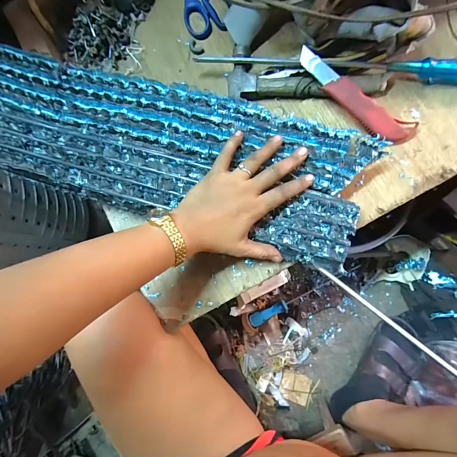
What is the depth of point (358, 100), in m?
0.330
